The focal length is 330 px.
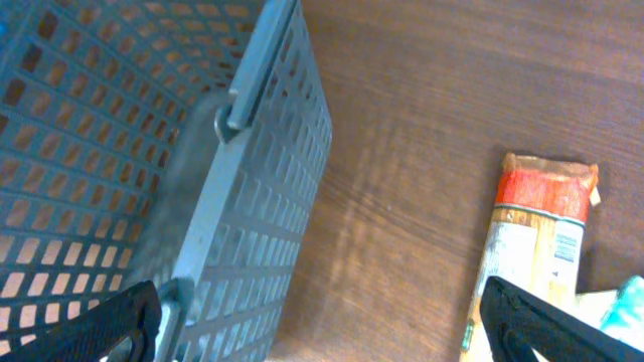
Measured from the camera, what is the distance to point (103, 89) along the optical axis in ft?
1.162

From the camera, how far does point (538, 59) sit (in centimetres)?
41.7

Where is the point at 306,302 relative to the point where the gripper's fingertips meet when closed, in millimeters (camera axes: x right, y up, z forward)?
(-20, -118, 317)

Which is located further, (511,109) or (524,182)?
(511,109)

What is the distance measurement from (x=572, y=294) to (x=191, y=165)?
0.484 meters

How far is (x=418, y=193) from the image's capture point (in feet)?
1.350

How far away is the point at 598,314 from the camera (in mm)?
321

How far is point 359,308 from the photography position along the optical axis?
0.393 m

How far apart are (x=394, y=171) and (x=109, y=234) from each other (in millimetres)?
377

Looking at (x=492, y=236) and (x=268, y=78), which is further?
(x=492, y=236)

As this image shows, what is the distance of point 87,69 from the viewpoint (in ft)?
1.068

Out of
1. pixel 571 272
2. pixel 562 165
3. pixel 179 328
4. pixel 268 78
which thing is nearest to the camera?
pixel 179 328

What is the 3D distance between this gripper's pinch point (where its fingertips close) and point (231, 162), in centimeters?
9.4

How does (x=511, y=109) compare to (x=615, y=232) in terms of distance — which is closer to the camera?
(x=615, y=232)

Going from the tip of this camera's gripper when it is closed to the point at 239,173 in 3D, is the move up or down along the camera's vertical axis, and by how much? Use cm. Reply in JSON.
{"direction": "up", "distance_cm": 3.8}

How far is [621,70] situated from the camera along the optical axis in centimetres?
38.7

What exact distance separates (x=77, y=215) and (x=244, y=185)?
299 millimetres

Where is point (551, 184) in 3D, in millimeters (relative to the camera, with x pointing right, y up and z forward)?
(242, -3, 343)

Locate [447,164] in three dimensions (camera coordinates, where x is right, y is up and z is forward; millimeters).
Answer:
(157, 22, 412)

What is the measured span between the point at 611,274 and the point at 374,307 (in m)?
0.249

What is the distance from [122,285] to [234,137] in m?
0.399

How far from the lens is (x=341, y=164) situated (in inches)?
17.74

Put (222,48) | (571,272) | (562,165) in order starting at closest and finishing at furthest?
(571,272), (562,165), (222,48)

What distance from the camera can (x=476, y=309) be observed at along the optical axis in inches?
13.39

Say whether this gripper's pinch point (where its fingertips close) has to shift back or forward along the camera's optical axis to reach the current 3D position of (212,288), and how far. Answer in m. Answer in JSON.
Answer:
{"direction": "forward", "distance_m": 0.081}

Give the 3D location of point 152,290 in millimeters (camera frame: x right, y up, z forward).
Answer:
(-48, -30, 91)

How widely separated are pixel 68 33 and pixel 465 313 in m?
0.490
